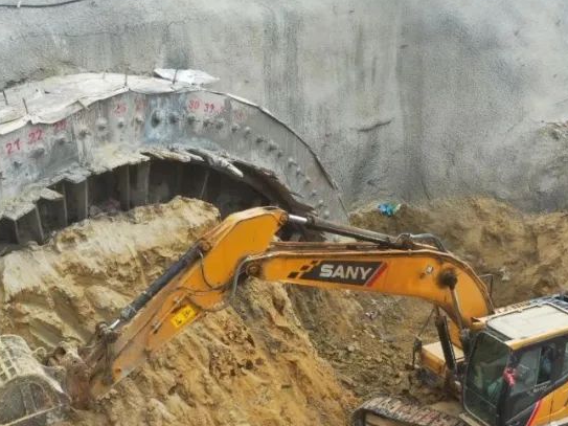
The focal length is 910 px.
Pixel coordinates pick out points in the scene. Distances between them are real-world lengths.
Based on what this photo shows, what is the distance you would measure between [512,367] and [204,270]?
11.8 ft

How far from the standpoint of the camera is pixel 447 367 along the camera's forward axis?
10781mm

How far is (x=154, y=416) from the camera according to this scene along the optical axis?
8994 mm

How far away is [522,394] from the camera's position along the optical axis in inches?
383

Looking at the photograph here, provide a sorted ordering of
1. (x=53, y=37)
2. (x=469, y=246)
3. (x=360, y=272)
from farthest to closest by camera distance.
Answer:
(x=469, y=246) → (x=53, y=37) → (x=360, y=272)

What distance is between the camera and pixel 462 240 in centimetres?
1528

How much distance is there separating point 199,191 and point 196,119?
3.85 ft

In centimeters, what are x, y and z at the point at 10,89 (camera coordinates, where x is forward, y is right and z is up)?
(1042, -314, 142)

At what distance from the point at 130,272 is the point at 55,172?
1.35 metres

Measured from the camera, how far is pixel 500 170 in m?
15.6

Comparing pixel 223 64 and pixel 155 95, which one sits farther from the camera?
pixel 223 64

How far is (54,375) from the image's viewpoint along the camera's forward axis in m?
8.15

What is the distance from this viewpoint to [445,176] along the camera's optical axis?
15.6 m

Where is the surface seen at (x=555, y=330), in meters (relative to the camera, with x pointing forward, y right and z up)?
(9.80, 2.92, -1.26)

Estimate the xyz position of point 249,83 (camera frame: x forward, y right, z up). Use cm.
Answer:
(1320, -50, 187)

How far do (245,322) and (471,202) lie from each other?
614 centimetres

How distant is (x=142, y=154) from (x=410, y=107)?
6483mm

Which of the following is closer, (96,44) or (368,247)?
(368,247)

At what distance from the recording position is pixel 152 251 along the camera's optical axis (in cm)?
1016

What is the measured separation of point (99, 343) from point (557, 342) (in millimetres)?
5006

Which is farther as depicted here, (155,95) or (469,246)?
(469,246)

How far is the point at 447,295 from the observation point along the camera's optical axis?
9.92m

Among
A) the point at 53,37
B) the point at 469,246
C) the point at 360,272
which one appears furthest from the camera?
the point at 469,246
